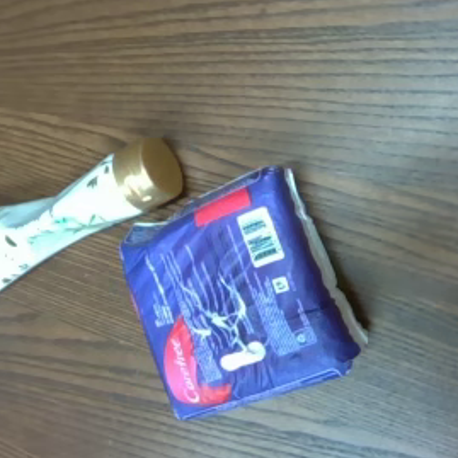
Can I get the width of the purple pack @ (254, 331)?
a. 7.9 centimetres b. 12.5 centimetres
b. 12.5 centimetres
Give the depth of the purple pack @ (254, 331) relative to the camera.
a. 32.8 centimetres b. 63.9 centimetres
a. 32.8 centimetres
